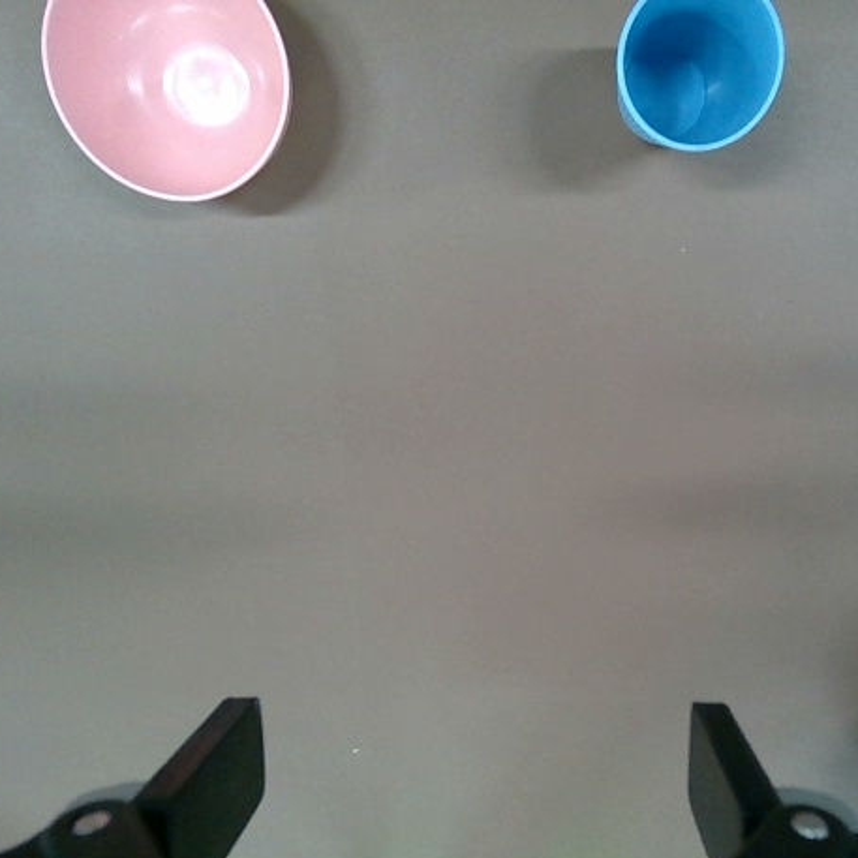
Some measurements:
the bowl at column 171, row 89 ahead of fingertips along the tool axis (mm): 311
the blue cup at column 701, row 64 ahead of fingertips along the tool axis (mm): 311
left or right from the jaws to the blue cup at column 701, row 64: right
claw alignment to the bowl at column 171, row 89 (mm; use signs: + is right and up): [-208, 249]
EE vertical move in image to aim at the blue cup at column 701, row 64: up
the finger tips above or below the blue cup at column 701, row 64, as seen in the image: below
